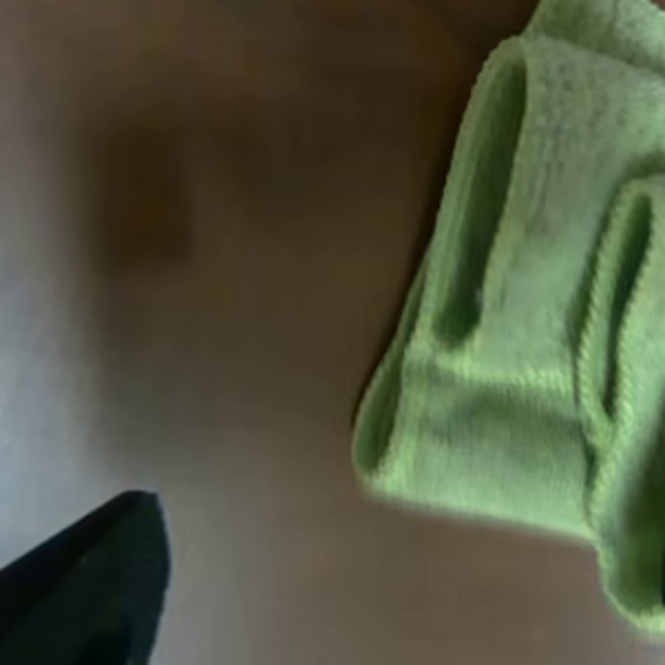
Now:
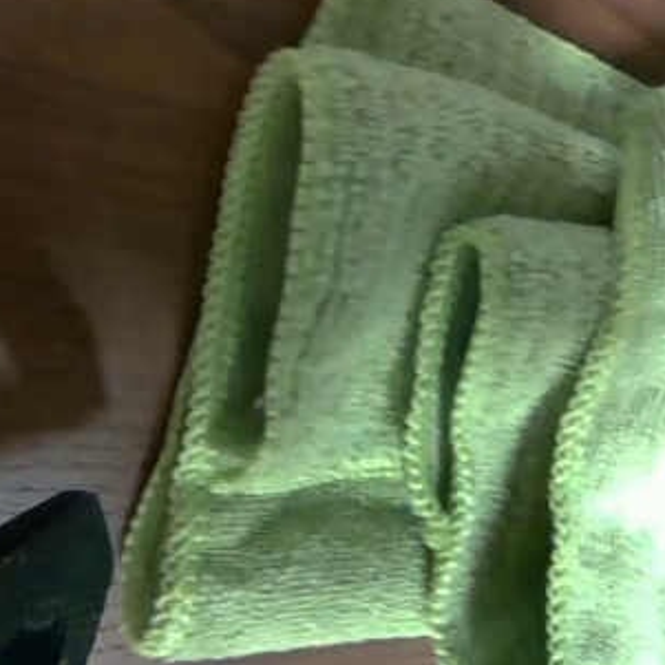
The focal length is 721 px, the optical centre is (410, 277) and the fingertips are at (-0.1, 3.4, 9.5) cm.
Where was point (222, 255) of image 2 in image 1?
[451, 191]
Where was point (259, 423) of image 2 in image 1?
[475, 313]
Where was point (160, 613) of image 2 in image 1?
[390, 445]
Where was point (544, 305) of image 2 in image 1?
out of view
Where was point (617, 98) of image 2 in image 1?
out of view
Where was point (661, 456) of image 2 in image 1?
out of view
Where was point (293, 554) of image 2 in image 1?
[486, 430]
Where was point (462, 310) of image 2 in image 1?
[632, 250]
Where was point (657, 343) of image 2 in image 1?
out of view
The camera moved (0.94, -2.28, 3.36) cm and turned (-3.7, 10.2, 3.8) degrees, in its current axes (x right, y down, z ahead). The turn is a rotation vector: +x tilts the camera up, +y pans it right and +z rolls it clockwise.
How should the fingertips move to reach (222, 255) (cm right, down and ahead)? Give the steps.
Match in image 1: (451, 191)
Lens distortion: small
Corrected for the turn = (451, 191) rotated by (3.7, -10.2, -3.8) degrees = (314, 144)
Parallax in y = 144 - 255 = -111 px
Pixels from centre = 144 - 277 = -133 px
Depth = (focal length × move down - pixels from centre × move ahead) / parallax = (721 × (-2.28) - (-133) × 3.36) / (-111) = (-1643.88 - (-446.88)) / (-111) = -1197 / (-111) = 10.8 cm
Right of the camera = (x - centre x) × depth / focal length = (222 - 410) × 10.8 / 721 = -2.8 cm
Down from the camera = (y - centre y) × depth / focal length = (255 - 277) × 10.8 / 721 = -0.3 cm
Offset = (right, down, depth) - fingertips = (-2.8, -0.3, 10.8) - (-0.1, 3.4, 9.5) = (-2.7, -3.7, 1.3) cm
Between the fingers? no
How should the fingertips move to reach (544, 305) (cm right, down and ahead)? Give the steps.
Match in image 1: out of view, so can't triangulate
Estimated depth ≈ 11.8 cm
Right of the camera = (x - centre x) × depth / focal length = (544 - 410) × 11.8 / 721 = 2.2 cm
Down from the camera = (y - centre y) × depth / focal length = (305 - 277) × 11.8 / 721 = 0.5 cm
Offset = (right, down, depth) - fingertips = (2.2, 0.5, 11.8) - (-0.1, 3.4, 9.5) = (2.3, -2.9, 2.3) cm
Between the fingers? no
